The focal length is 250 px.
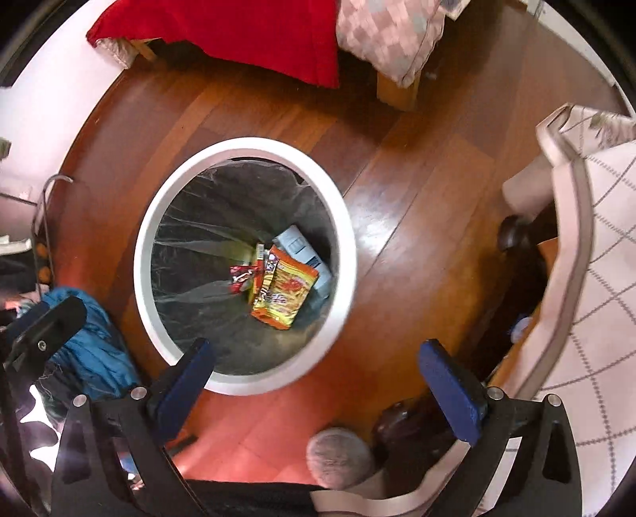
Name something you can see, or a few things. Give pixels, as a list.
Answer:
- checked tablecloth (596, 255)

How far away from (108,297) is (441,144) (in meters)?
0.99

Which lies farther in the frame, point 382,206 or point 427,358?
point 382,206

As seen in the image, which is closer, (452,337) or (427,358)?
(427,358)

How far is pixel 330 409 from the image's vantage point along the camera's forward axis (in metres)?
0.43

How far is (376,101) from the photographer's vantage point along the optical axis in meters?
0.46

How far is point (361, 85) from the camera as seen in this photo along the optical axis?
0.47 meters

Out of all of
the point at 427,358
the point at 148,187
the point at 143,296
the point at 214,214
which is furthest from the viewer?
the point at 148,187

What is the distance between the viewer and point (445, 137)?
42.9 cm

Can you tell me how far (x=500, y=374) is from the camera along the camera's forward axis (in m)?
0.19

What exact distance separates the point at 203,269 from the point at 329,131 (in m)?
0.39

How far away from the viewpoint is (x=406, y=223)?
43.2cm

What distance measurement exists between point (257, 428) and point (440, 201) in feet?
2.00

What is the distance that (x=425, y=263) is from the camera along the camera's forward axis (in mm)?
421

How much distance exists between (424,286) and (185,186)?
0.41 m

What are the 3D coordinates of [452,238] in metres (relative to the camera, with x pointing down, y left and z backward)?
(-0.061, -0.260, -0.415)

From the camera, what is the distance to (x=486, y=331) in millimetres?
346

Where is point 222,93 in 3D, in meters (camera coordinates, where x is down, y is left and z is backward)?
(-0.516, 0.274, -0.539)
